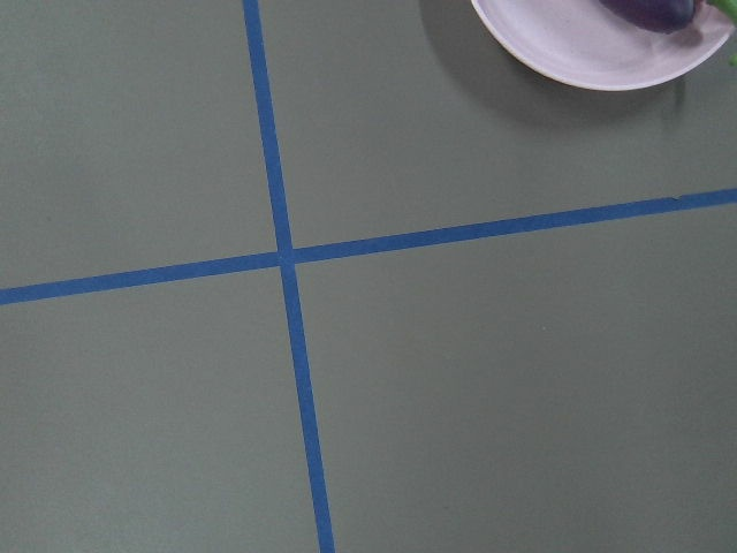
In camera coordinates, the spot at (529,361) has a depth of 0.365 metres.
The spot at (96,186) lies at roughly 0.353 metres from the camera.
The estimated depth of the spot at (447,181) from the camera is 0.359 metres.
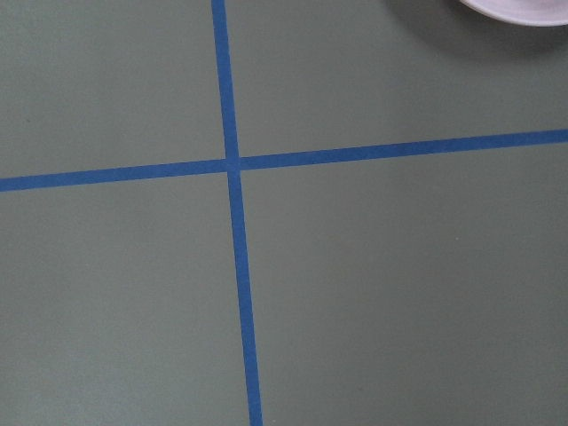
In camera coordinates, the spot at (168,403) has a depth of 0.327 metres.
The spot at (264,395) lies at roughly 0.327 metres from the camera.
The estimated depth of the spot at (502,57) from the camera is 0.309 metres.
